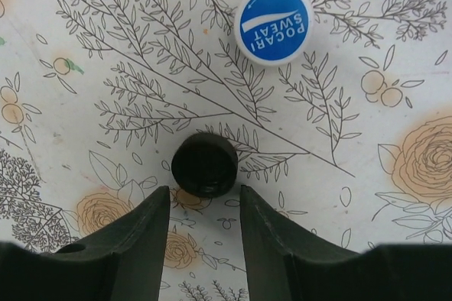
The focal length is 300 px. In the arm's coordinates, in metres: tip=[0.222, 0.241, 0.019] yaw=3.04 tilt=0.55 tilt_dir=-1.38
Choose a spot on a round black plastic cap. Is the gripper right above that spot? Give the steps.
Round black plastic cap: pixel (204, 163)
Where the gripper would land: (204, 193)
Offset right in the image ≈ 0.000 m
Offset up in the image ≈ 0.018 m
Image right, in the arm's axes = (cos(yaw), sin(yaw)) = (cos(3.04), sin(3.04)) = (-0.995, 0.101)
Image up, in the arm's axes = (-sin(yaw), cos(yaw)) = (-0.101, -0.995)
Move = offset right * image right + offset up * image up = 0.000 * (-0.995, 0.101) + 0.018 * (-0.101, -0.995) = (-0.002, -0.018) m
Goal = tip + move = (0.222, 0.241) + (-0.002, -0.018) = (0.220, 0.223) m
Length of the move = sqrt((-0.002)^2 + (-0.018)^2) = 0.018 m
Lined up (within 0.02 m)? 0.018 < 0.02, so yes
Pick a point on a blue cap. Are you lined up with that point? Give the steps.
Blue cap: pixel (274, 17)
Where the gripper would land: (204, 193)
Offset right in the image ≈ 0.027 m
Offset up in the image ≈ 0.078 m
Image right, in the arm's axes = (cos(yaw), sin(yaw)) = (cos(3.04), sin(3.04)) = (-0.995, 0.101)
Image up, in the arm's axes = (-sin(yaw), cos(yaw)) = (-0.101, -0.995)
Move = offset right * image right + offset up * image up = 0.027 * (-0.995, 0.101) + 0.078 * (-0.101, -0.995) = (-0.035, -0.075) m
Goal = tip + move = (0.222, 0.241) + (-0.035, -0.075) = (0.187, 0.166) m
Length of the move = sqrt((-0.035)^2 + (-0.075)^2) = 0.083 m
Lined up (within 0.02 m)? 0.083 >= 0.02, so no
